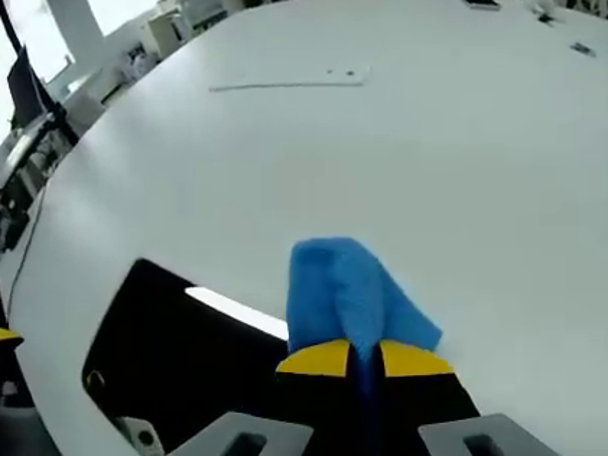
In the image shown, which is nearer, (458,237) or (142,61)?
(458,237)

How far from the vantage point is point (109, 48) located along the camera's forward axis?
361.2cm

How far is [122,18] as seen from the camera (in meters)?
3.55

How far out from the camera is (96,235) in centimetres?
34.9

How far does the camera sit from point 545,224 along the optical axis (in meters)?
0.18

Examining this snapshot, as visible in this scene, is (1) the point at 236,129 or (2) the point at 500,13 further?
(2) the point at 500,13

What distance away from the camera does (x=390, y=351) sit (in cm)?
9.9

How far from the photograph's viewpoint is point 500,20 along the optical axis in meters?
0.41

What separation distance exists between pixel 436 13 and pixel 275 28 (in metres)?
0.39

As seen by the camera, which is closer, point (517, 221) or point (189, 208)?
point (517, 221)

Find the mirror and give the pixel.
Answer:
(181,352)

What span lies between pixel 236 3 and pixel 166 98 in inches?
145.32

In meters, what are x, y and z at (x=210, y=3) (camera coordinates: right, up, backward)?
(-1.223, 2.567, -2.753)

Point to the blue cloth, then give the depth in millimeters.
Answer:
(347, 293), 120 millimeters

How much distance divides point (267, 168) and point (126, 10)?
569.9 cm

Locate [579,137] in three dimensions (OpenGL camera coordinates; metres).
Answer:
(0.286, 0.091, -0.212)

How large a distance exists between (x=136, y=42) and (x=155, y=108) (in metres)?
5.15

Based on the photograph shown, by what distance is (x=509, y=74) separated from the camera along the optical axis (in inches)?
11.83

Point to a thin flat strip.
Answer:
(289, 80)

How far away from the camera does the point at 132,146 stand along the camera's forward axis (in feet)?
1.54
